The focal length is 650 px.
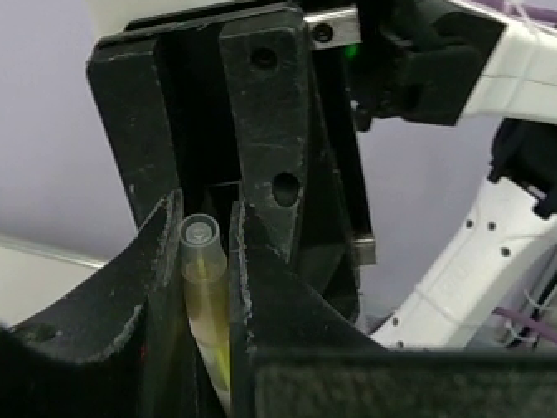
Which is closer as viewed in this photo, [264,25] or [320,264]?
[264,25]

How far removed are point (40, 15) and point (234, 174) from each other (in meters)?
0.608

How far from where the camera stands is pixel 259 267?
10.3 centimetres

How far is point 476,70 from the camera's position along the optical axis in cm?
30.2

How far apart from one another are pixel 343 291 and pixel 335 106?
2.28 inches

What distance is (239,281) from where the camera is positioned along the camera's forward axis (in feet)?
0.322

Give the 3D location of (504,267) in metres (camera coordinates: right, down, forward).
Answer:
(0.171, 0.043, 0.508)

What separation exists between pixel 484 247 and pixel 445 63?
0.258m

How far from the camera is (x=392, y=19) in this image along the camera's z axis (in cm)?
27.3

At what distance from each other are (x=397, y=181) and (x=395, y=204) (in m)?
0.033

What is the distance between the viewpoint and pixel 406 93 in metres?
0.291

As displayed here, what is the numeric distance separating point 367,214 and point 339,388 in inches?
7.24

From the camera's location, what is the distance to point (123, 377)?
0.143ft

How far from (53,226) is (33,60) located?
22.8cm

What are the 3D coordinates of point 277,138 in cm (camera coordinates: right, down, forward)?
(0.0, -1.8, 16.7)

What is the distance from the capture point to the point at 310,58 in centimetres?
17.6

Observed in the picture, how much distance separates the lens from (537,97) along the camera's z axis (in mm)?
386

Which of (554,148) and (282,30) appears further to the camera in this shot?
(554,148)

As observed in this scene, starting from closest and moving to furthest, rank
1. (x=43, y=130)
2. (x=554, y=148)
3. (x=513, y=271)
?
(x=554, y=148)
(x=513, y=271)
(x=43, y=130)

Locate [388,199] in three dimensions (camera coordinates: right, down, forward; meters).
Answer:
(0.135, -0.013, 0.809)

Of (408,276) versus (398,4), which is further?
(408,276)

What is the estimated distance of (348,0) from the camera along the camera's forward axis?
0.881 ft

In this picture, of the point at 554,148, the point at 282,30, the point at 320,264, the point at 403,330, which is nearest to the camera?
the point at 282,30
